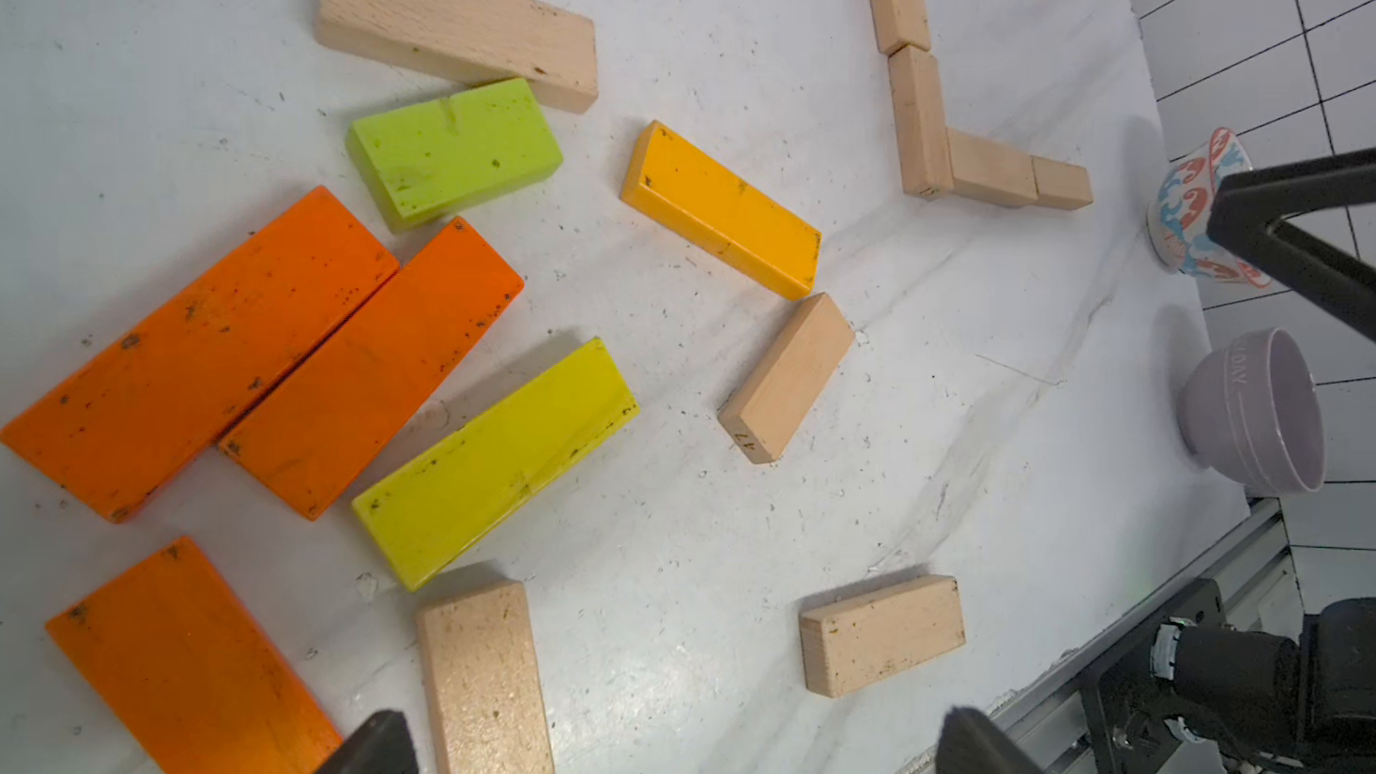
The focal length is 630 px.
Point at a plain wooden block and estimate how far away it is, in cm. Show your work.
Location: (496, 749)
Endpoints: (436, 764), (551, 745)
Span in the image = sqrt((551 - 436)**2 + (764 - 745)**2) = 117 px
Real span ~ 3.2 cm
Depth = focal length * real span / span in the image = 630 * 3.2 / 117 = 17.2 cm
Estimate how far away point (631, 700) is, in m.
0.217
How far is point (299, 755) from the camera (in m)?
0.154
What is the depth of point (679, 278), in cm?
25.4
